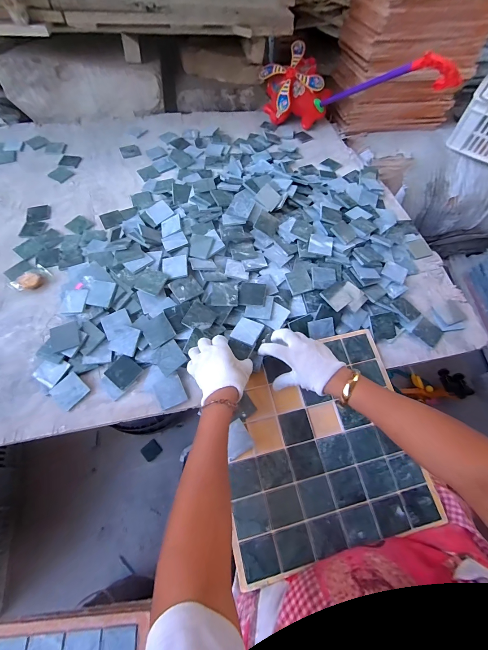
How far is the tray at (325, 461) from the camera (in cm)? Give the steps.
Edges: (236, 575), (441, 504)
Real size ≈ 35.8 cm
Apparent size = √((441 − 236)² + (575 − 504)²) = 217 px
Focal length ≈ 280 px
Distance = focal length × real size / apparent size = 280 × 35.8 / 217 = 46.2 cm
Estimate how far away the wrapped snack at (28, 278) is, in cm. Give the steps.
Edges: (5, 275), (52, 275)
Real size ≈ 10.0 cm
Apparent size = 52 − 5 = 47 px
Distance = focal length × real size / apparent size = 280 × 10.0 / 47 = 59.6 cm
